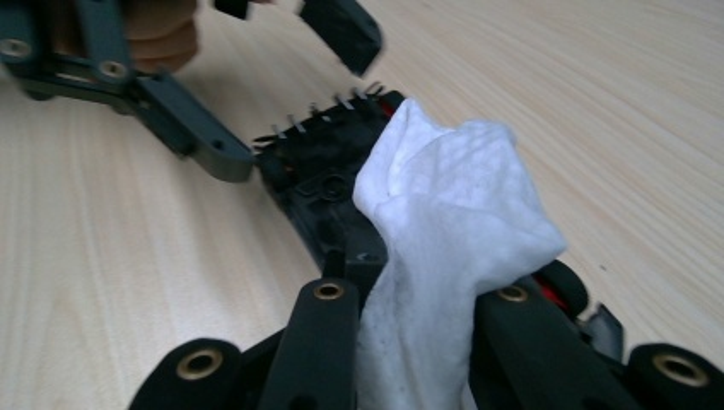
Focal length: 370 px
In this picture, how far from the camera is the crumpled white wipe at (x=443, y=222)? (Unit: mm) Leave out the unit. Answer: 77
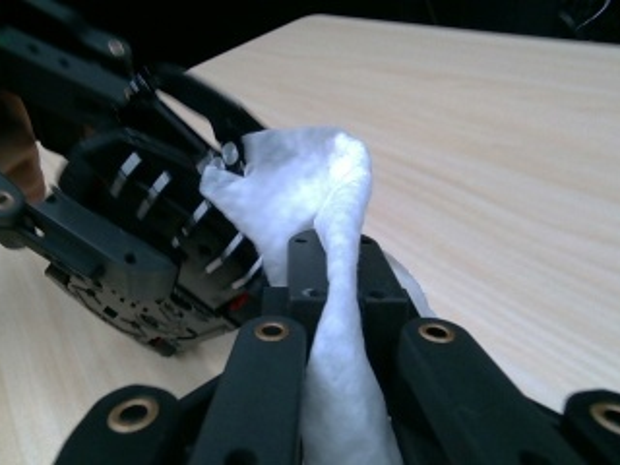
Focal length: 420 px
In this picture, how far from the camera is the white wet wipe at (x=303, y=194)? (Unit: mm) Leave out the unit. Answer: 122
